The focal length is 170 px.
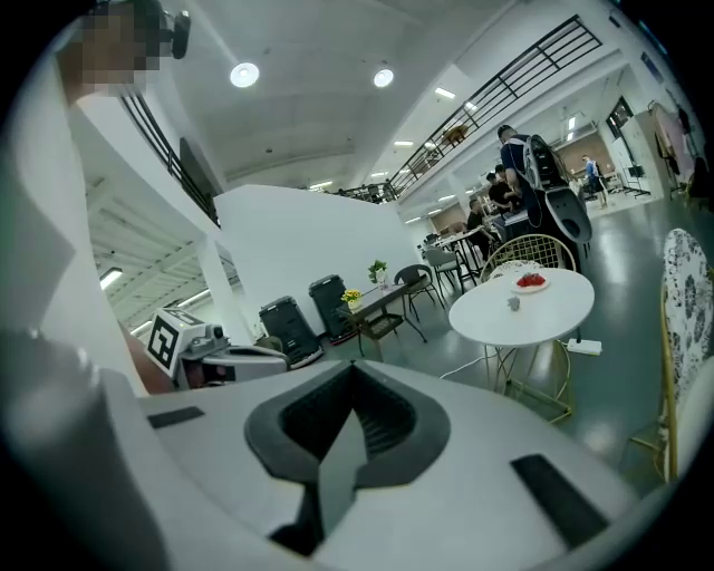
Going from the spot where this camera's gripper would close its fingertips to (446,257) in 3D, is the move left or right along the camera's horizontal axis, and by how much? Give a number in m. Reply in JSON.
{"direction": "right", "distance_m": 1.315}

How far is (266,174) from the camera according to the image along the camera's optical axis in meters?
4.621

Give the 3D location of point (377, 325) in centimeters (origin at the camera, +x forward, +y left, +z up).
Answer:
(181.4, -23.4, -48.5)

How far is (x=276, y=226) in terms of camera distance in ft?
9.780

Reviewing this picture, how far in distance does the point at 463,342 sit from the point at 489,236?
2.300 m

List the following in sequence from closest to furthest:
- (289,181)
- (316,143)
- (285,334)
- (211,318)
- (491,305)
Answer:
(491,305) < (285,334) < (211,318) < (316,143) < (289,181)

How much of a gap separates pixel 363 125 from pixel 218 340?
21.644 ft

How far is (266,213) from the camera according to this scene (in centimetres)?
293.6

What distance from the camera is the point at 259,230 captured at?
2.859 meters

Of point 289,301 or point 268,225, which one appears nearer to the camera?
point 289,301

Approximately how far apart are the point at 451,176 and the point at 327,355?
18.048 ft

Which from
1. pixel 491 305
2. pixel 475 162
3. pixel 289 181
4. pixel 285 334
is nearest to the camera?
pixel 491 305

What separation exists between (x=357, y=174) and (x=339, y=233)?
3756 mm

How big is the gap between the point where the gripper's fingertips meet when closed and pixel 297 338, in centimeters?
260.5

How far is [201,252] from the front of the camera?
191.1cm

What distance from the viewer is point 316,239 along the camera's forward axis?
10.616 feet

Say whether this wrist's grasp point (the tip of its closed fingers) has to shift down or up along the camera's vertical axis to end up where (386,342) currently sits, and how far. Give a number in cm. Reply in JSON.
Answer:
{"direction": "down", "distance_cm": 74.3}

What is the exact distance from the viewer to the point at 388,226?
13.017 ft

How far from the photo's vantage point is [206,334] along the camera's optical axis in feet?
0.618

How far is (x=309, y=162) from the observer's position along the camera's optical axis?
4.940 meters

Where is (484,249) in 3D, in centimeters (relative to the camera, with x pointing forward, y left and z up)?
(269.5, -239.7, 59.2)

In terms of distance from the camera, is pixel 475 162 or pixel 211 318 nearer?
pixel 211 318

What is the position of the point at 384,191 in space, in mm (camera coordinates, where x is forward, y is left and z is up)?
(5612, -1003, 3216)

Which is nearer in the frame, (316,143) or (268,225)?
(268,225)

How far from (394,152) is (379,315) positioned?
5.910 meters

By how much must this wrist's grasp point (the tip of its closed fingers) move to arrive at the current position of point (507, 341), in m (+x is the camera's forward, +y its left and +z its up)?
(0.212, -0.374, -0.096)

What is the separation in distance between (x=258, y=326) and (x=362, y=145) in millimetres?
6319
